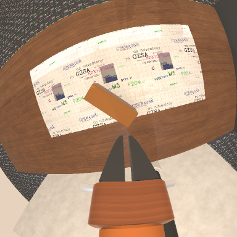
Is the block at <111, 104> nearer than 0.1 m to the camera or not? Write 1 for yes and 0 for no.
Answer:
0
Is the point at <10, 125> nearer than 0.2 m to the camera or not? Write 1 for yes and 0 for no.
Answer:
0
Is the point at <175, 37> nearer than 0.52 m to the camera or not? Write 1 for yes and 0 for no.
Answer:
1
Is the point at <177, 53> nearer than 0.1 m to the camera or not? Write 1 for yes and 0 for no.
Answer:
0
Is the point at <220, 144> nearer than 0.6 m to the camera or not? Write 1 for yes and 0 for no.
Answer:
0
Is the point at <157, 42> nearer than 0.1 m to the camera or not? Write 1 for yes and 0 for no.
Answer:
0
